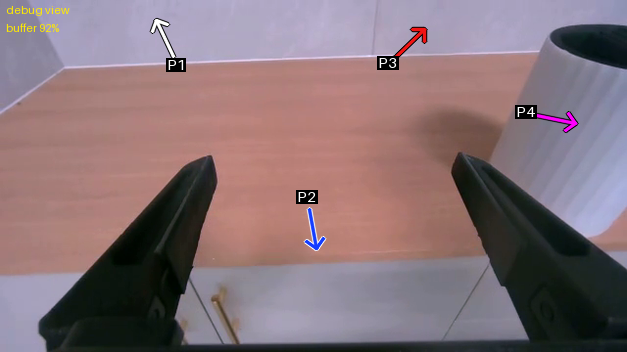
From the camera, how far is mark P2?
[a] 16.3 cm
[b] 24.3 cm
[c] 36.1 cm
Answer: c
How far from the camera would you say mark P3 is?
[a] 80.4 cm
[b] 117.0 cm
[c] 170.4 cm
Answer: a
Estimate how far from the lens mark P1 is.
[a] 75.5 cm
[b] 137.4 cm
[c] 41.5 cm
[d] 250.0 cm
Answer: a
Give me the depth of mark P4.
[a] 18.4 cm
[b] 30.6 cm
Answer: b
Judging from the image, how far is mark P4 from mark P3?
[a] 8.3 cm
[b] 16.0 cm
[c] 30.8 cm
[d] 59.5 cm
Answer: d
